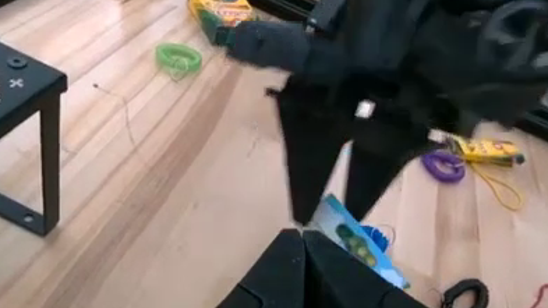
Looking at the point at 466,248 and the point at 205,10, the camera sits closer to the point at 466,248.
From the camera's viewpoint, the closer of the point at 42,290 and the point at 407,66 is the point at 407,66.
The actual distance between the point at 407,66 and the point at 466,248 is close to 28.3 cm.
